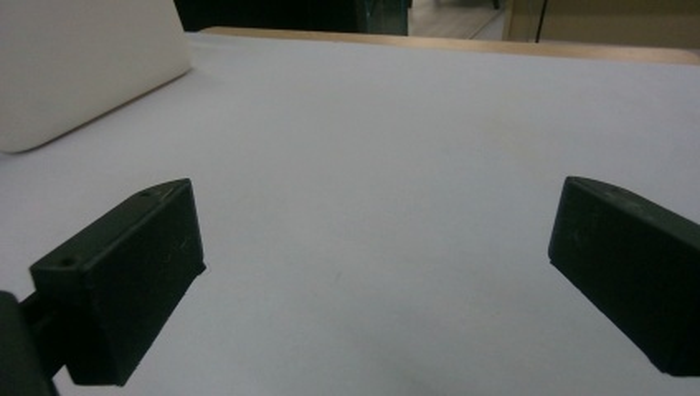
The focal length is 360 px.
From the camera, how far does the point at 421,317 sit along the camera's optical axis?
16.6cm

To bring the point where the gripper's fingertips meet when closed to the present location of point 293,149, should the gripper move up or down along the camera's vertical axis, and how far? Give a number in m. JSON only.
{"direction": "up", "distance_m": 0.046}

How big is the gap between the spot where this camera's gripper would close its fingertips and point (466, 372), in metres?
0.08

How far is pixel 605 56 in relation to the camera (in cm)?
39.9

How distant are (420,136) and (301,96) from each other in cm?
15.1

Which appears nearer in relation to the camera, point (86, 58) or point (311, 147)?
point (311, 147)

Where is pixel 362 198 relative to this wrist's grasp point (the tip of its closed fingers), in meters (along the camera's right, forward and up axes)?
(0.000, 0.125, 0.006)

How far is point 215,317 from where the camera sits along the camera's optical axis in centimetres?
18.0

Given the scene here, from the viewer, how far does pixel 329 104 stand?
13.84 inches

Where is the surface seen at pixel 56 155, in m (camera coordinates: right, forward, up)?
(-0.283, 0.344, 0.040)

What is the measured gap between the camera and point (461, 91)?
0.34 metres

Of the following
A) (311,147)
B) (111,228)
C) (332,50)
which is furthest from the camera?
(332,50)

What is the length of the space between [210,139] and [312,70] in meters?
0.17

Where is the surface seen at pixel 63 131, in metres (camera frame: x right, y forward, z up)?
(-0.296, 0.369, 0.069)

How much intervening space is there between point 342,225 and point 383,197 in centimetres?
3.5

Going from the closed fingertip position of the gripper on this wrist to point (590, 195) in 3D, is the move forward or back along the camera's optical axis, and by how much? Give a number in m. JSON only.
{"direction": "back", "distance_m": 0.034}

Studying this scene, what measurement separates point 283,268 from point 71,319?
14.4cm

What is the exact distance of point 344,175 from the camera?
25.9 centimetres

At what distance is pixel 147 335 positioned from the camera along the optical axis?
0.07 meters

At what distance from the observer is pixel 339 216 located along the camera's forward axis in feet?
0.74

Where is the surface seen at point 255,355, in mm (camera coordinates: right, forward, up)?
(-43, 162, -72)

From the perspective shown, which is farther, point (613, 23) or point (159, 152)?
point (613, 23)

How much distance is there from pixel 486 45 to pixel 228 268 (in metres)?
0.42

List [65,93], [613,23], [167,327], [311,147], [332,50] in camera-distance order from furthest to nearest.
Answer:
[613,23] > [332,50] > [65,93] > [311,147] > [167,327]

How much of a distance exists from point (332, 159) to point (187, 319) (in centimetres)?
15.0

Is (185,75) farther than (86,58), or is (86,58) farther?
(185,75)

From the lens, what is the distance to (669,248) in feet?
0.21
